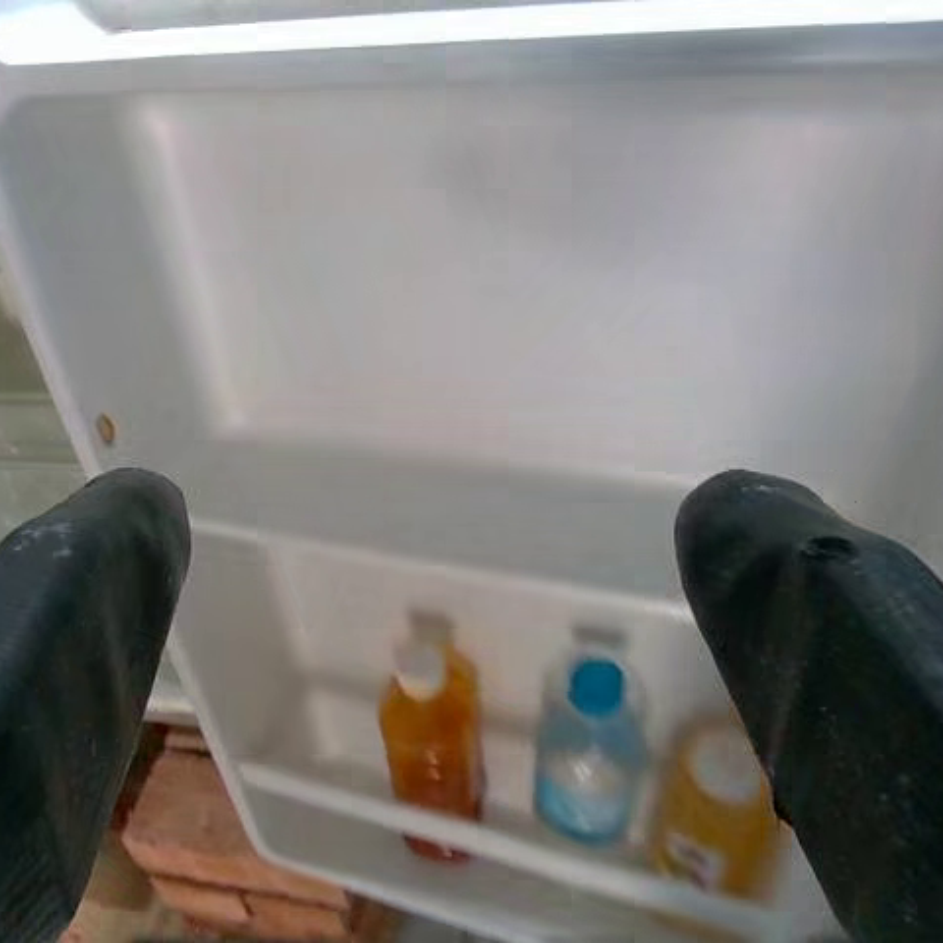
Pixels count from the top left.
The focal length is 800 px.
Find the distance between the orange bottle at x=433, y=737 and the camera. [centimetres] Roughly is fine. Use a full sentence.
The camera is separated from the orange bottle at x=433, y=737 by 49 centimetres.

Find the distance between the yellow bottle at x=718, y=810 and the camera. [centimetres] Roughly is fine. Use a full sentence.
The camera is separated from the yellow bottle at x=718, y=810 by 42 centimetres.

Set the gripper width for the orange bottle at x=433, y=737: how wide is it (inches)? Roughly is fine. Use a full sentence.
A gripper closing on the orange bottle at x=433, y=737 needs an opening of about 2 inches.

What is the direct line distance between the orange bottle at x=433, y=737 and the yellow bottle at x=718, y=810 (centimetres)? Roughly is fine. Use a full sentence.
The direct distance between the orange bottle at x=433, y=737 and the yellow bottle at x=718, y=810 works out to 16 centimetres.

